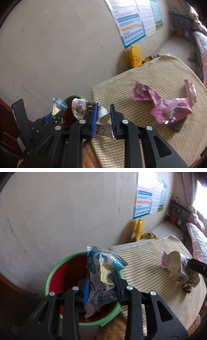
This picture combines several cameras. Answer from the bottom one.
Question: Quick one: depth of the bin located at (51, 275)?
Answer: Close to 22.3 centimetres.

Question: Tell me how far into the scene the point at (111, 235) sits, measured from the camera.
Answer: 59.0 centimetres.

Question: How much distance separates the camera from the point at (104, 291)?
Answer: The depth is 9.5 centimetres.

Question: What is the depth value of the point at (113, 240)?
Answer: Somewhere near 64.6 centimetres.

